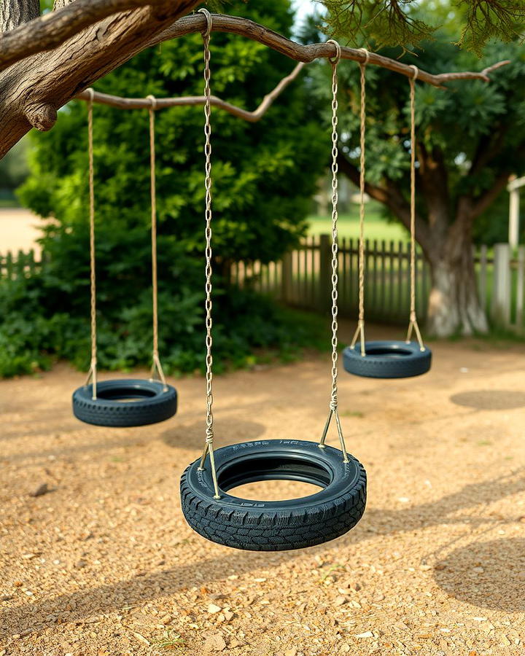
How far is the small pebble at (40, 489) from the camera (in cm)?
556.2
